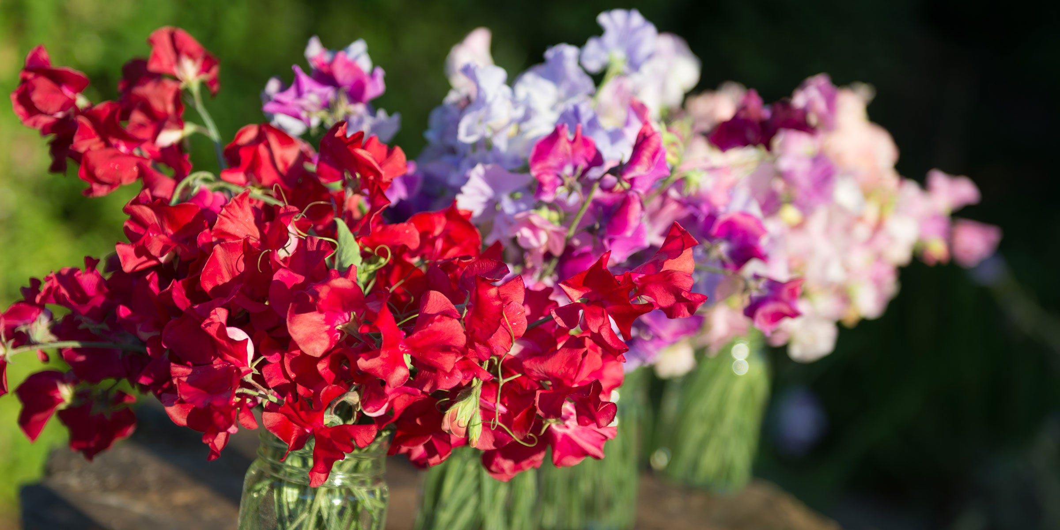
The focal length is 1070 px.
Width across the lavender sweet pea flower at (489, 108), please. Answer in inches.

1.5in

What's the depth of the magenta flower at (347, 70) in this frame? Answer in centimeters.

56.7cm

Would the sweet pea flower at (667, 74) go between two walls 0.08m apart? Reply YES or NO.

YES

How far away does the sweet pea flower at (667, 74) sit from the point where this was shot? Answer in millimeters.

696mm

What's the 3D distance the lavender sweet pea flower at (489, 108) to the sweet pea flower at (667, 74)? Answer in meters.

0.178m

